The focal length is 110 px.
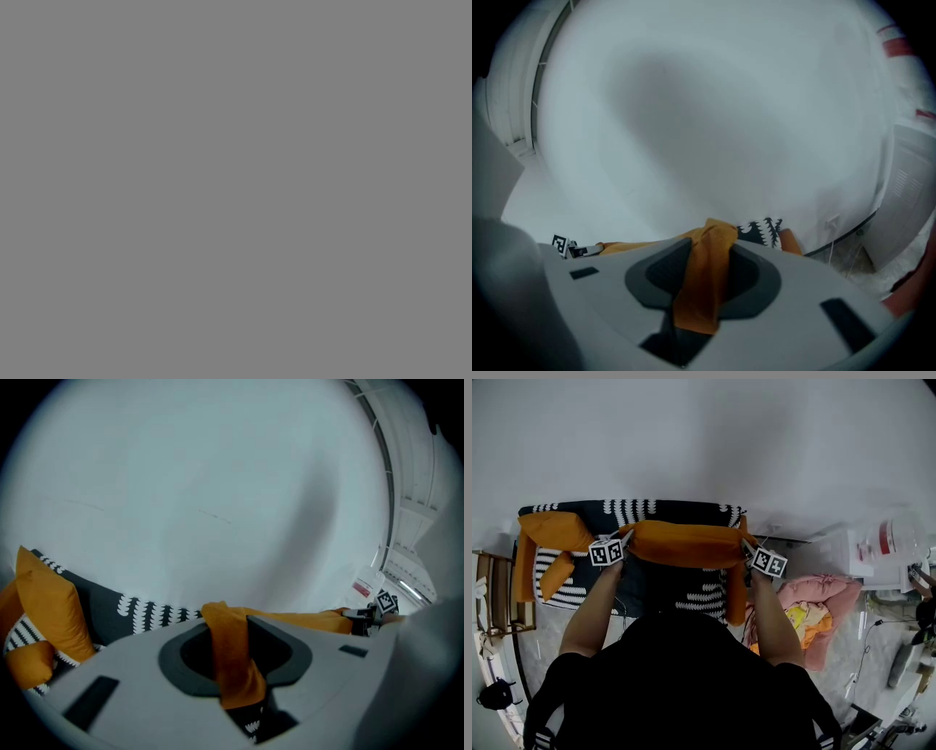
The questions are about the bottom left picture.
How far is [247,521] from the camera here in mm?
314

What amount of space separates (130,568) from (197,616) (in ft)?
0.97

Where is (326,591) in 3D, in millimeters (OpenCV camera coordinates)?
(768, 228, 727)

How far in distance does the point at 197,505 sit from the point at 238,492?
0.12 metres

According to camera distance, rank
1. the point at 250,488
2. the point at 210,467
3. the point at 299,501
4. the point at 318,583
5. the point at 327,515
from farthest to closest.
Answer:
the point at 318,583 > the point at 327,515 > the point at 299,501 > the point at 250,488 > the point at 210,467

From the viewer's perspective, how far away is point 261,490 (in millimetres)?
279

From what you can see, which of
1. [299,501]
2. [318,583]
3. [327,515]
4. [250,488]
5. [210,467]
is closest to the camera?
[210,467]

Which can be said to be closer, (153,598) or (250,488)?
(250,488)

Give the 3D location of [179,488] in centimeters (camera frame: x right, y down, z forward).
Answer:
(-13.0, -19.0, 22.5)

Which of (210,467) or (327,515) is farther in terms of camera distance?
(327,515)

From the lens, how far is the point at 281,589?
51.6 centimetres

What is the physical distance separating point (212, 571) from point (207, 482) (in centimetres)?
26.5

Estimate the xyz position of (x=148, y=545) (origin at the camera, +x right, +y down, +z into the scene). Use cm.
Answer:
(-24.0, -5.1, 26.4)

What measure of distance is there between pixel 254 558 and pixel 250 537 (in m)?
0.08

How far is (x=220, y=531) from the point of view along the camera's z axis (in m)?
0.31

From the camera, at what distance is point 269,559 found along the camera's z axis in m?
0.41

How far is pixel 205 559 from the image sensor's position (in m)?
0.34

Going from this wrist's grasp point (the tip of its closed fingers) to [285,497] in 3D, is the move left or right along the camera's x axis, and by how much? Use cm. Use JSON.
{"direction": "right", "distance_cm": 16.4}

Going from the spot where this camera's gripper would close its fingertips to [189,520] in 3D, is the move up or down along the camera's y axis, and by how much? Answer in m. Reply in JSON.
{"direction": "up", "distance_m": 0.170}

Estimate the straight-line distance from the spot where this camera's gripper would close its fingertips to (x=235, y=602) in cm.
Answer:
37.4

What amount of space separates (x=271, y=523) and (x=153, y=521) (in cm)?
35.4

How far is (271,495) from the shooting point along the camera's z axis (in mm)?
293

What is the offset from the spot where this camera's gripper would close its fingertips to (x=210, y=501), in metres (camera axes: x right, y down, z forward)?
(-0.066, -0.218, 0.153)

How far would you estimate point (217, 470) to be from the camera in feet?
0.75

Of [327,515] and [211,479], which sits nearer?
[211,479]

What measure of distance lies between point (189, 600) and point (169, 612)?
90 millimetres

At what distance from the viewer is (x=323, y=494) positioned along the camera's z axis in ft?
1.08
